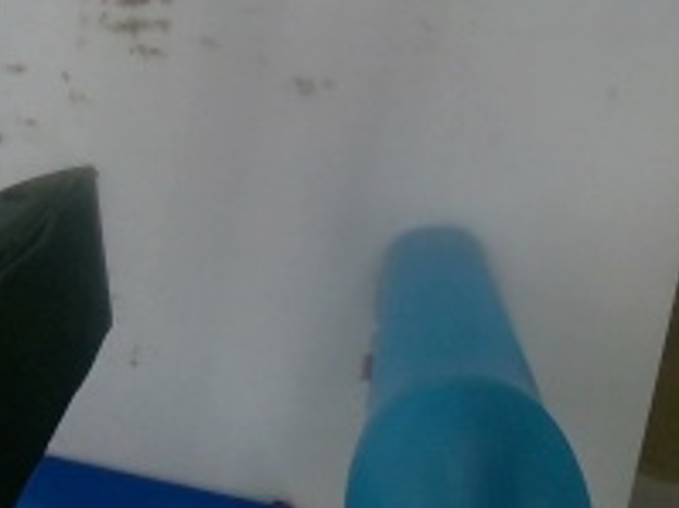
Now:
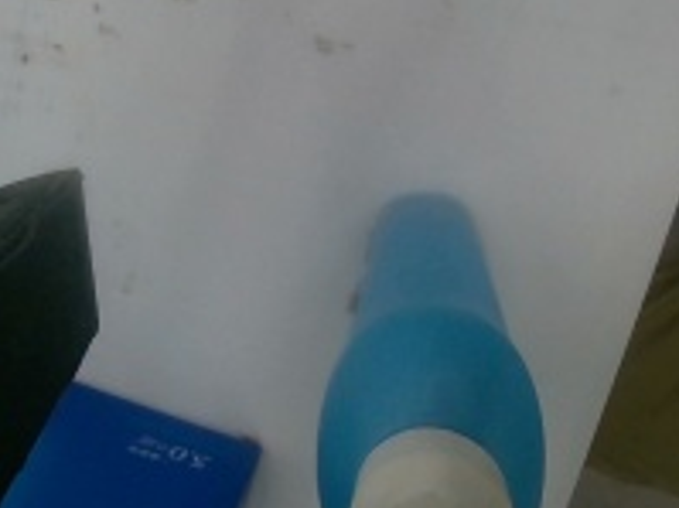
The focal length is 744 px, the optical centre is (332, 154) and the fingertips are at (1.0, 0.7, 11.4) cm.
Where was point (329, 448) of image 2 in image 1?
out of view
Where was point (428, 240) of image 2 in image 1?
[439, 279]
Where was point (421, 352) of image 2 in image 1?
[446, 432]
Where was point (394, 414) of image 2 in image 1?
[424, 507]
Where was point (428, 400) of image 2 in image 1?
[459, 488]
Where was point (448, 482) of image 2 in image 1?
out of view
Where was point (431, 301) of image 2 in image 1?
[449, 368]
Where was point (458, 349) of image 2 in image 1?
[485, 424]
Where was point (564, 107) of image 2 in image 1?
[564, 120]
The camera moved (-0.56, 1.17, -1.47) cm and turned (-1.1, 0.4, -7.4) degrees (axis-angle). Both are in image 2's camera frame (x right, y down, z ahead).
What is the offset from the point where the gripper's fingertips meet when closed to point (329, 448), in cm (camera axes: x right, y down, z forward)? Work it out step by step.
Match in image 1: out of view, so can't triangulate
Depth ≈ 16.9 cm
Right of the camera = (x - centre x) · depth / focal length = (329 - 332) · 16.9 / 744 = -0.1 cm
Down from the camera = (y - centre y) · depth / focal length = (448 - 154) · 16.9 / 744 = 6.7 cm
From the fingertips = (right, down, depth) - fingertips = (-0.1, 6.7, 16.9) - (1.0, 0.7, 11.4) = (-1.1, 6.0, 5.5) cm
Is that point where the fingertips would close? no
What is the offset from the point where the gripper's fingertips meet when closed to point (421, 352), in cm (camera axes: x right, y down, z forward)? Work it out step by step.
Match in image 1: (446, 432)
Lens distortion: small
With the camera's turn undone = (446, 432) rotated by (1.1, -0.4, 7.4) degrees = (404, 428)
Shift in y = 428 - 352 = 76 px
Pixels from centre = 428 - 154 = 274 px
Depth = (focal length · move down - pixels from centre · move ahead) / shift = (744 · 1.17 - 274 · (-1.47)) / 76 = (870.48 - (-402.78)) / 76 = 1273.26 / 76 = 16.8 cm
Right of the camera = (x - centre x) · depth / focal length = (421 - 332) · 16.8 / 744 = 2.0 cm
Down from the camera = (y - centre y) · depth / focal length = (352 - 154) · 16.8 / 744 = 4.5 cm
From the fingertips = (right, down, depth) - fingertips = (2.0, 4.5, 16.8) - (1.0, 0.7, 11.4) = (1.0, 3.8, 5.4) cm
Is that point where the fingertips would close? no
